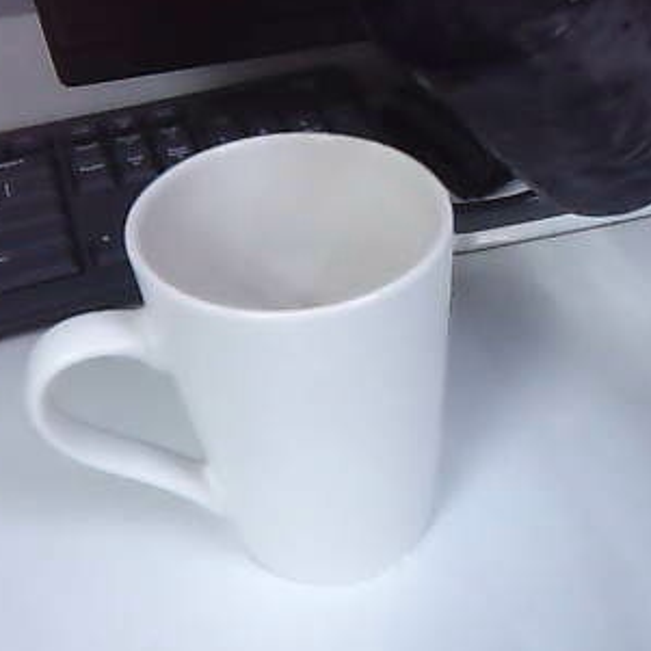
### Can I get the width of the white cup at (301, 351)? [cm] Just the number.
10.3

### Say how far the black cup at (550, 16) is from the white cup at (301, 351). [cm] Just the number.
9.9

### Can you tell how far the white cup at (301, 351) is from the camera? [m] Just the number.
0.242

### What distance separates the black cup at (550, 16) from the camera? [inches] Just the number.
9.0

